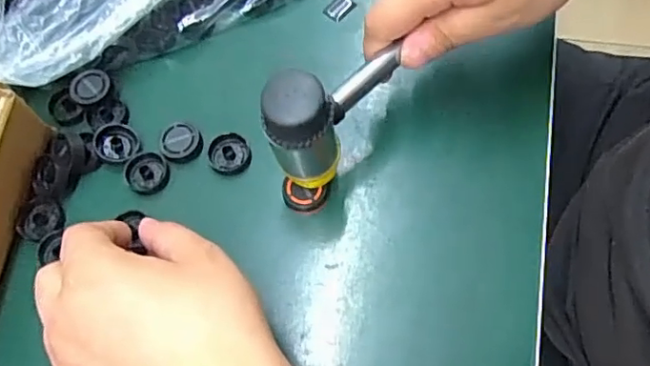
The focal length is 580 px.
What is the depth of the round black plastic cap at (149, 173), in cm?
34.6
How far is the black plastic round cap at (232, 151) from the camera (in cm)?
35.0
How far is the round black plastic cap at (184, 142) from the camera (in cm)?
35.2
